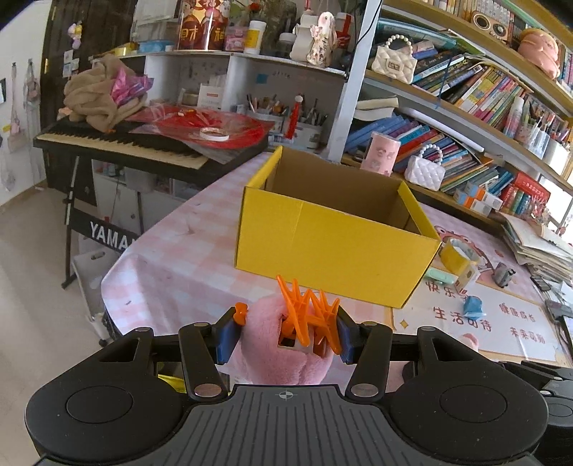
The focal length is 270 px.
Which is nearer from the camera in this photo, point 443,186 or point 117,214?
point 443,186

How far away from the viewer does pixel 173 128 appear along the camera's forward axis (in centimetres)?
65.1

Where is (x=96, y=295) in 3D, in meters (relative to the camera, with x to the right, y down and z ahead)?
(-0.861, 0.215, 0.967)

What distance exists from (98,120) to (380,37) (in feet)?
3.136

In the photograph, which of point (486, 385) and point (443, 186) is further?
point (443, 186)

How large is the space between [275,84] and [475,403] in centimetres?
115.7

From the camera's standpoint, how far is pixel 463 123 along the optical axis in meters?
0.705

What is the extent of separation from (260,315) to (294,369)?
1.16 inches

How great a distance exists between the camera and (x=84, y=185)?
136.4 centimetres

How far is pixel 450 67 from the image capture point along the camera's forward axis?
575mm

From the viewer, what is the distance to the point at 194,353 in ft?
0.254

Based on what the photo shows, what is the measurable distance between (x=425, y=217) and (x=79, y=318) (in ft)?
4.371

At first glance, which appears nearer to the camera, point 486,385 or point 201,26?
point 486,385

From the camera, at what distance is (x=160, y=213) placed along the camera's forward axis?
45.84 inches

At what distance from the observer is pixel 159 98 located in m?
0.943

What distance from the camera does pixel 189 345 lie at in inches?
3.22

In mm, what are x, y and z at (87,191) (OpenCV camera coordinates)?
(-1321, -371, 1374)
